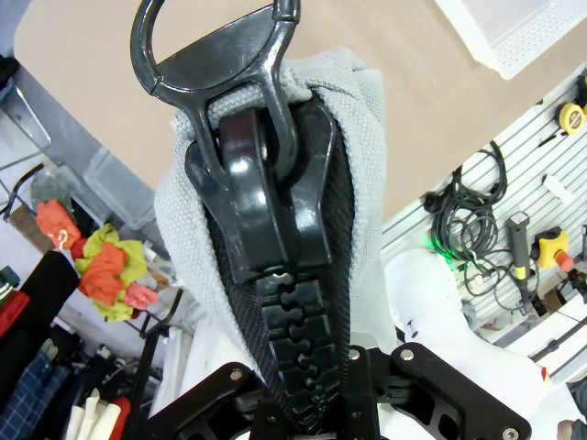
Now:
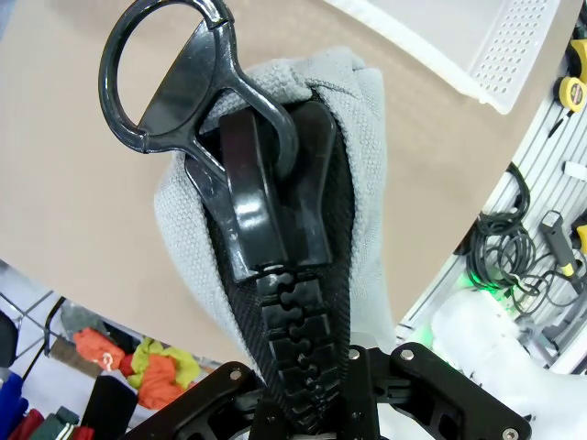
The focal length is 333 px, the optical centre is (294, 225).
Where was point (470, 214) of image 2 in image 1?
[453, 161]
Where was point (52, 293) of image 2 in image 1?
[32, 158]
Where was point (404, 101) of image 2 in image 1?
[429, 46]
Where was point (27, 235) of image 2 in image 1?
[66, 50]
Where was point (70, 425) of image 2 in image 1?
[9, 286]
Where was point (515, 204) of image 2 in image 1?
[491, 190]
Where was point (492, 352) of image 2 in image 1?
[435, 307]
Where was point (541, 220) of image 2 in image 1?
[510, 216]
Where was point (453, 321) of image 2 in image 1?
[405, 272]
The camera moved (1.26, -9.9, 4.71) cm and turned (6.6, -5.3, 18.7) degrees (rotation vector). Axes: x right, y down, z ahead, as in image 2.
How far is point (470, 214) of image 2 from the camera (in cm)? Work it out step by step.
Same point in image 1: (453, 161)
Lens distortion: too large to triangulate
Depth ≈ 36.1 cm
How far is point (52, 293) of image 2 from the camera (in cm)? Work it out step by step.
Same point in image 1: (32, 158)
Lens distortion: too large to triangulate
Depth ≈ 131.9 cm
